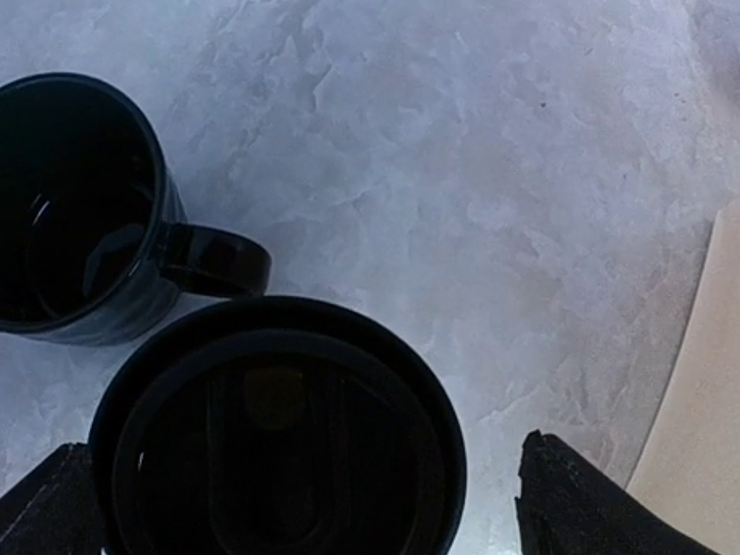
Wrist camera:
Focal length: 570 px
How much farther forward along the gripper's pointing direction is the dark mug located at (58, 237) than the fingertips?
around 14.1 centimetres
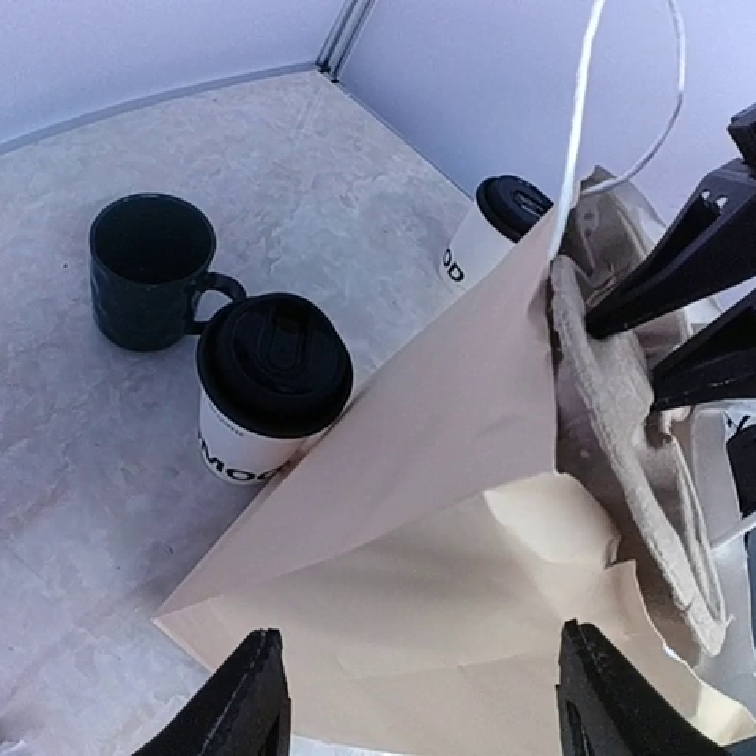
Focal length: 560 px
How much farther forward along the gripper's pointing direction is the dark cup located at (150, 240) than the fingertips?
around 32.2 centimetres
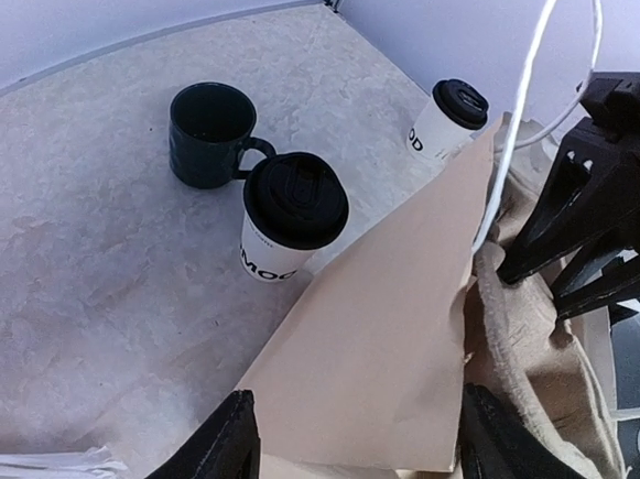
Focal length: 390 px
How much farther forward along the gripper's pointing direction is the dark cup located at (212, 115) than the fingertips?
around 35.0 centimetres
